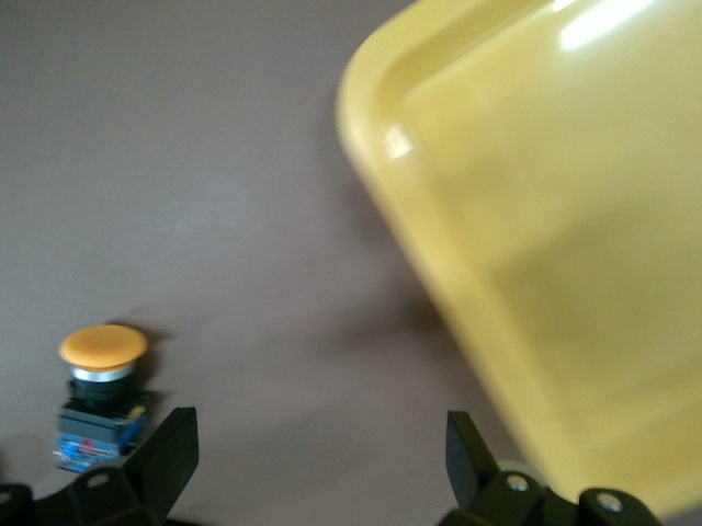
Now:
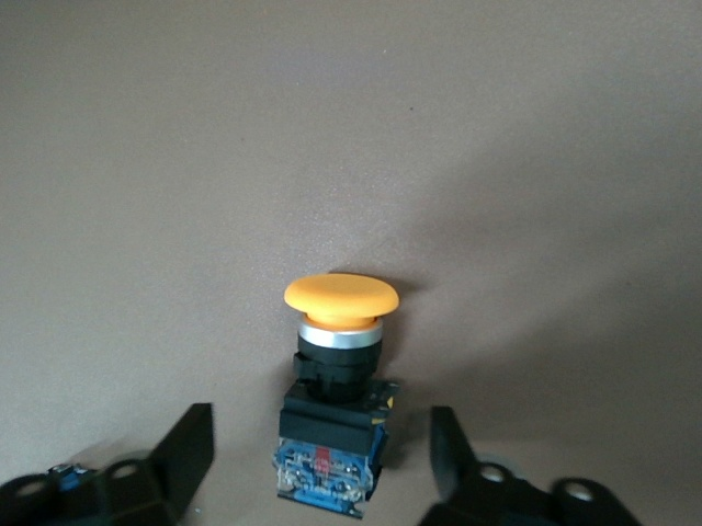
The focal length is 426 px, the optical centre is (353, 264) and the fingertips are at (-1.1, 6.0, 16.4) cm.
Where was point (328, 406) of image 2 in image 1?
[90, 414]
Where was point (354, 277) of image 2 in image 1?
[118, 332]
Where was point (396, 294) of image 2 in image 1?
[146, 344]
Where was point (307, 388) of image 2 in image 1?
[77, 402]
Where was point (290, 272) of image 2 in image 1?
[78, 320]
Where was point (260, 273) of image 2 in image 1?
[57, 318]
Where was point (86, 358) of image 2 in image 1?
out of view
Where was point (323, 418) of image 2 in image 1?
[86, 421]
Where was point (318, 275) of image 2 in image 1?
[95, 326]
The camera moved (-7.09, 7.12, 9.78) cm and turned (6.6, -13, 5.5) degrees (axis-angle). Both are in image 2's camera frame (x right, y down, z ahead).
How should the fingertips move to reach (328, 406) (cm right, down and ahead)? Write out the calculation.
Match in image 1: (90, 414)
Lens distortion: small
Corrected for the turn = (90, 414) rotated by (-6.6, 13, -5.5) degrees = (216, 472)
Parallax in x = 216 - 328 = -112 px
Pixels from centre = 216 - 353 = -137 px
Depth = (focal length · move right - pixels from centre · move ahead) / parallax = (426 · (-7.09) - (-137) · 9.78) / (-112) = (-3020.34 - (-1339.86)) / (-112) = -1680.48 / (-112) = 15.0 cm
Right of the camera = (x - centre x) · depth / focal length = (328 - 353) · 15.0 / 426 = -0.9 cm
Down from the camera = (y - centre y) · depth / focal length = (406 - 264) · 15.0 / 426 = 5.0 cm
From the fingertips = (right, down, depth) - fingertips = (-0.9, 5.0, 15.0) - (-1.1, 6.0, 16.4) = (0.2, -1.0, -1.4) cm
Between the fingers? maybe
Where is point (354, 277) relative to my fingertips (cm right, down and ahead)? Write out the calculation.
Match in image 1: (118, 332)
Lens distortion: small
Corrected for the turn = (118, 332) rotated by (-6.6, 13, -5.5) degrees = (236, 392)
Parallax in x = 236 - 354 = -118 px
Pixels from centre = 236 - 353 = -117 px
Depth = (focal length · move right - pixels from centre · move ahead) / parallax = (426 · (-7.09) - (-117) · 9.78) / (-118) = (-3020.34 - (-1144.26)) / (-118) = -1876.08 / (-118) = 15.9 cm
Right of the camera = (x - centre x) · depth / focal length = (354 - 353) · 15.9 / 426 = 0.0 cm
Down from the camera = (y - centre y) · depth / focal length = (277 - 264) · 15.9 / 426 = 0.5 cm
From the fingertips = (right, down, depth) - fingertips = (0.0, 0.5, 15.9) - (-1.1, 6.0, 16.4) = (1.1, -5.5, -0.5) cm
Between the fingers? no
